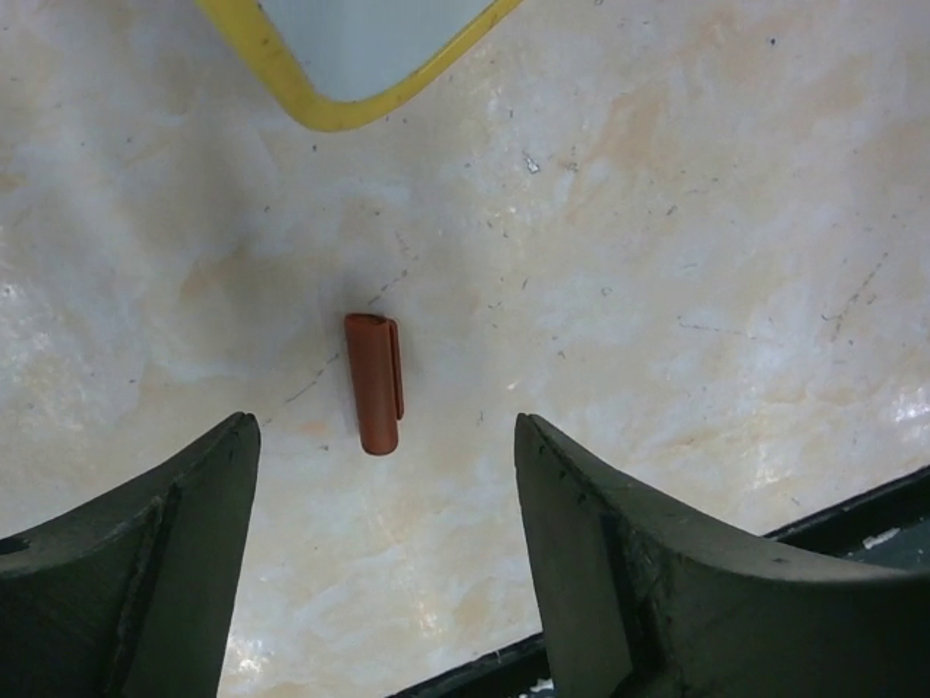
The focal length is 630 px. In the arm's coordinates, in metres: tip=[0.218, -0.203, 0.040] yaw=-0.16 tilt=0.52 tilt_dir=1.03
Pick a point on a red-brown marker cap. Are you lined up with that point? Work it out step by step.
Red-brown marker cap: at (374, 381)
Going straight down, the gripper lands at: (367, 388)
Error right in the picture ≈ 0.002 m
Error up in the picture ≈ 0.001 m
Picture right, in the arm's axes = (cos(yaw), sin(yaw)) = (cos(-0.16), sin(-0.16)) = (0.987, -0.159)
Picture up, in the arm's axes = (-sin(yaw), cos(yaw)) = (0.159, 0.987)
Move = error right * picture right + error up * picture up = 0.002 * (0.987, -0.159) + 0.001 * (0.159, 0.987) = (0.002, 0.001) m
New position = tip + move = (0.218, -0.203) + (0.002, 0.001) = (0.220, -0.202) m
Distance to move = sqrt(0.002^2 + 0.001^2) = 0.002 m
Lined up (within 0.02 m)? 0.002 < 0.02, so yes
